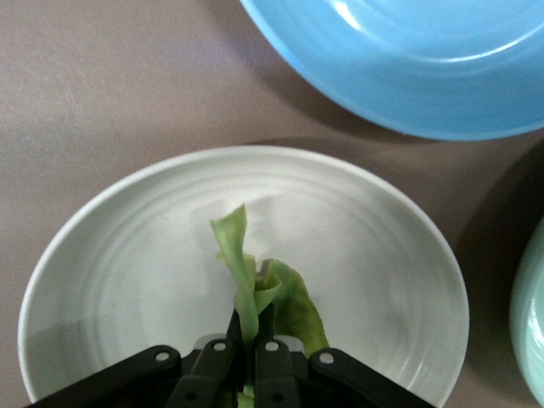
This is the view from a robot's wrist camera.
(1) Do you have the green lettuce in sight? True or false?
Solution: true
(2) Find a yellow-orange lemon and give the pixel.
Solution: not in this picture
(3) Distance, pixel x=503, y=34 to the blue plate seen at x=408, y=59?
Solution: 0.039 m
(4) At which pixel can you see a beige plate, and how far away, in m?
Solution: x=118, y=280, 0.148 m
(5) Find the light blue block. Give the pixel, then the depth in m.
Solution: light blue block not found
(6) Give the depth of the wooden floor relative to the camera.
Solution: can't see any wooden floor
